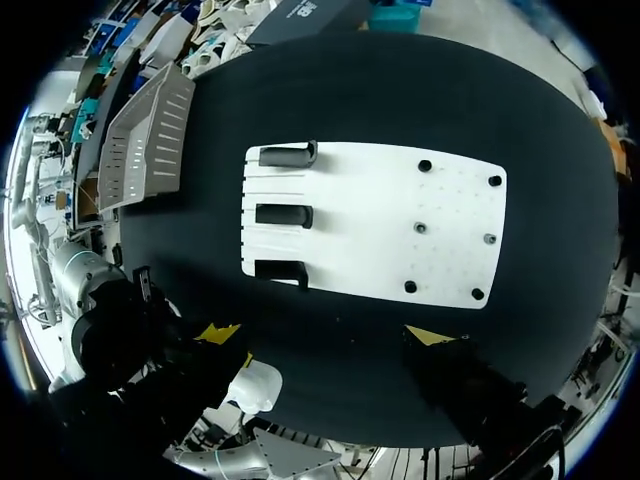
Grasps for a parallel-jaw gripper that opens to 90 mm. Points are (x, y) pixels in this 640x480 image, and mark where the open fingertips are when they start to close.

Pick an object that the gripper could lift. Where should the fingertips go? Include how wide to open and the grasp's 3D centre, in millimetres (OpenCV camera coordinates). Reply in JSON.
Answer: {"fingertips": [[287, 250], [287, 285]], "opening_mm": 41, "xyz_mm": [-40, 19, 228]}

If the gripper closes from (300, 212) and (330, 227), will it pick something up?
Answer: Yes

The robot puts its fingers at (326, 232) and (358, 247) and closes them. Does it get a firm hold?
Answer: No

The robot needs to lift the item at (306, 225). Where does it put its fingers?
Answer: [[302, 215], [332, 216]]

